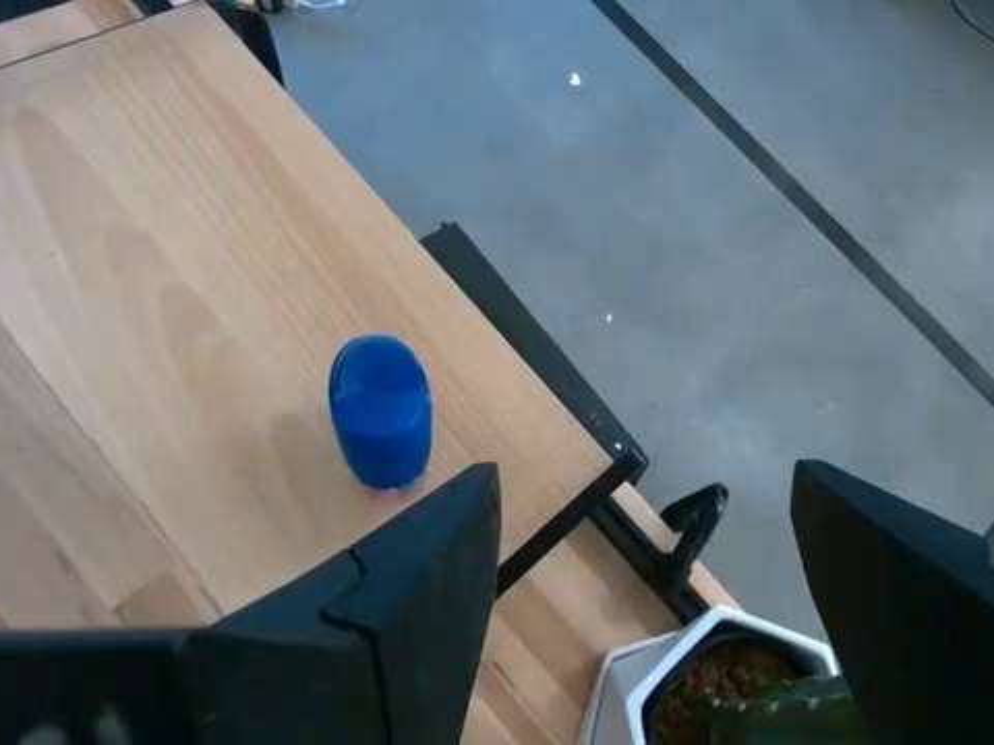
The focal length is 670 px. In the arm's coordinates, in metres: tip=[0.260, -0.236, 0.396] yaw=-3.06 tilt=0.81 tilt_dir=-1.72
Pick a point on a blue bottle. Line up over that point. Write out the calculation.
Blue bottle: at (379, 394)
Going straight down, the gripper lands at: (493, 614)
Offset right in the picture ≈ -0.061 m
Offset up in the picture ≈ 0.077 m
Picture right, in the arm's axes = (cos(yaw), sin(yaw)) = (cos(-3.06), sin(-3.06)) = (-0.997, -0.082)
Picture up, in the arm's axes = (-sin(yaw), cos(yaw)) = (0.082, -0.997)
Move = offset right × picture right + offset up × picture up = -0.061 × (-0.997, -0.082) + 0.077 × (0.082, -0.997) = (0.067, -0.072) m
Target = tip + move = (0.260, -0.236) + (0.067, -0.072) = (0.327, -0.308) m
Length of the move = √(0.067² + (-0.072)²) = 0.098 m
Lined up already (within 0.02 m)? 0.098 ≥ 0.02, so no
